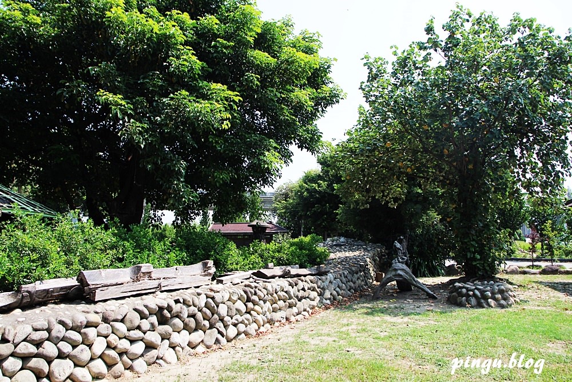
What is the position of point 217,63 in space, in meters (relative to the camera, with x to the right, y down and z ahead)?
(-1.53, -2.83, 9.05)

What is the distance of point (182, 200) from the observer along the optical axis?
7629mm

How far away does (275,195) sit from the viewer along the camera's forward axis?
127 feet

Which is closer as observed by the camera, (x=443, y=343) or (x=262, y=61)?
(x=443, y=343)

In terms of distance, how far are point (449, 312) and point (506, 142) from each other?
432 centimetres

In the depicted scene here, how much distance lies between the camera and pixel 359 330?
21.8 ft

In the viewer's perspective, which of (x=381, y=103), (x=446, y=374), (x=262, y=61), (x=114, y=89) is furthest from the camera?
(x=381, y=103)

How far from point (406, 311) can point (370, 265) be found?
220 inches

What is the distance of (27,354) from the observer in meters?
3.79

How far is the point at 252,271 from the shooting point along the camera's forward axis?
787 cm

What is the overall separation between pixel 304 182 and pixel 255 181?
512 inches

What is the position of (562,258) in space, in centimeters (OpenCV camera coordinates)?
(1488, 363, 2189)

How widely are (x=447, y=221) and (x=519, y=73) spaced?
163 inches

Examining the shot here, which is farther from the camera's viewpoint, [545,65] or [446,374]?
[545,65]

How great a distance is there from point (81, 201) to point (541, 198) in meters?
13.2

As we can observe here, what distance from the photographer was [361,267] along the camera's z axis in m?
12.2

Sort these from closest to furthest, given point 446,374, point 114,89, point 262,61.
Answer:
point 446,374, point 114,89, point 262,61

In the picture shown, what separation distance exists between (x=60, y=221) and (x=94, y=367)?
2.46 m

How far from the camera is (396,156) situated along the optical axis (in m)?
11.5

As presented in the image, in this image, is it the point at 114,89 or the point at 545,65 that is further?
the point at 545,65

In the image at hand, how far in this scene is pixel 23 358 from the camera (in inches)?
149

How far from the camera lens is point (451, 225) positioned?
11.0 meters

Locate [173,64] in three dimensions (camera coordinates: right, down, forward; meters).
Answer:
(-2.09, -2.34, 7.52)
